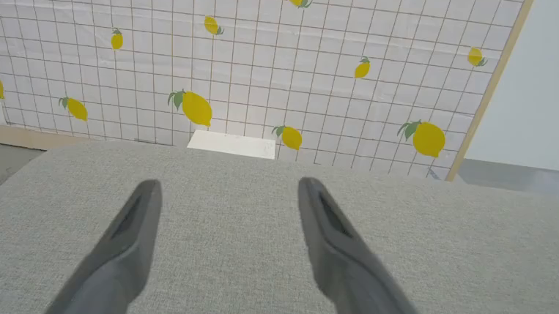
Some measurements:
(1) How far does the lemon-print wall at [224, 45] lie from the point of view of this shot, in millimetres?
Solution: Roughly 855mm from the viewpoint.
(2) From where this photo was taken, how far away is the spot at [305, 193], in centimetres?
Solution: I'd estimate 10.4cm.
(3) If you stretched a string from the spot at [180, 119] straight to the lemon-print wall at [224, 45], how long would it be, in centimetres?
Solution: Best guess: 23.6cm.
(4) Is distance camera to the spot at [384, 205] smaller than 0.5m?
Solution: Yes.
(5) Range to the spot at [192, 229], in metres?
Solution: It's 0.300m away.
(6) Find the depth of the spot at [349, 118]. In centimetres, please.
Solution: Depth: 95.6cm.
